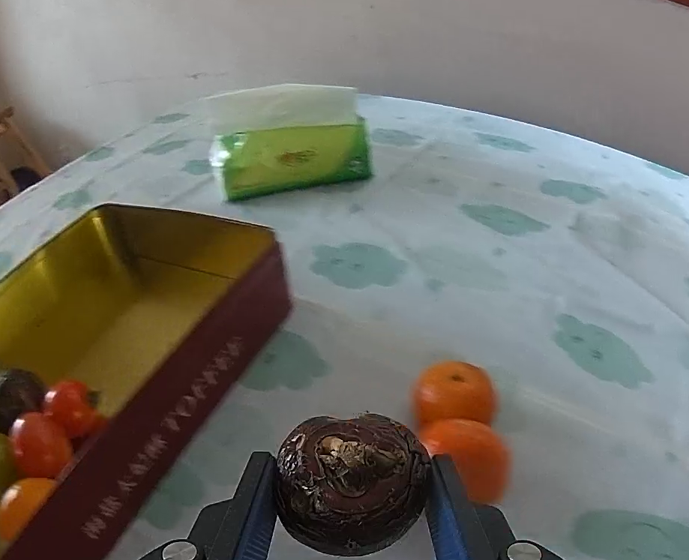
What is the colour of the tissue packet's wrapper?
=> The wrapper of the tissue packet is green.
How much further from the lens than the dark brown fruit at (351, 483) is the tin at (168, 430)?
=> 9.0 centimeters farther.
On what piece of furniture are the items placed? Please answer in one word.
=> Table
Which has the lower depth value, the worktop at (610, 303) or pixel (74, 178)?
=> The worktop at (610, 303), by the look of it.
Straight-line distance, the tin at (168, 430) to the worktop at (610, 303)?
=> roughly 26.9 centimeters
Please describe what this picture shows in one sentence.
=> A gripper holds a dark brown, round item above a table covered with a patterned cloth, on which there are two orange fruits, an open tin containing small produce, and a green packet of tissues.
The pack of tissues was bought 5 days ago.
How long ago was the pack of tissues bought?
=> 5 days ago
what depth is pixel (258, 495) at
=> Maybe 9.3 centimeters.
